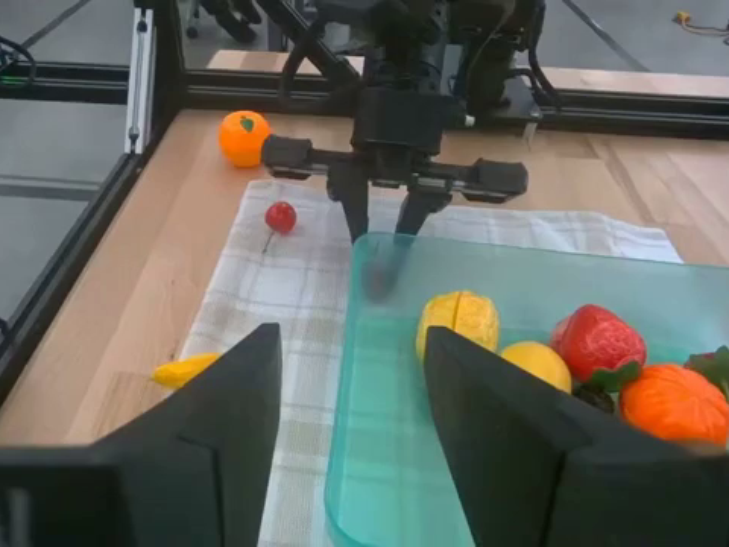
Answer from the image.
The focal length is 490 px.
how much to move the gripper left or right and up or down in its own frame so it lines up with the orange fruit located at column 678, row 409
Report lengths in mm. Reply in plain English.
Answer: In the gripper's own frame, pointing the fingers straight at the orange fruit located at column 678, row 409 calls for a shift of 181 mm to the right and 102 mm down.
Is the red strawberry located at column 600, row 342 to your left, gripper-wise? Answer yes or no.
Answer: No
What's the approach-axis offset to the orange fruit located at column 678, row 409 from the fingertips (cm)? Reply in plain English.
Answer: The remaining forward travel before the fingers are even with the orange fruit located at column 678, row 409 is 11.7 cm.
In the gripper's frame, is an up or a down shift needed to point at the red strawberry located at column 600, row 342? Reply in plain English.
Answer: In gripper coordinates, pointing straight at the red strawberry located at column 600, row 342 requires the gripper to move down.
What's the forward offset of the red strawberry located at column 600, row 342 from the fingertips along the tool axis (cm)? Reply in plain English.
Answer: The along-axis distance from the fingertips to the red strawberry located at column 600, row 342 works out to 14.8 cm.
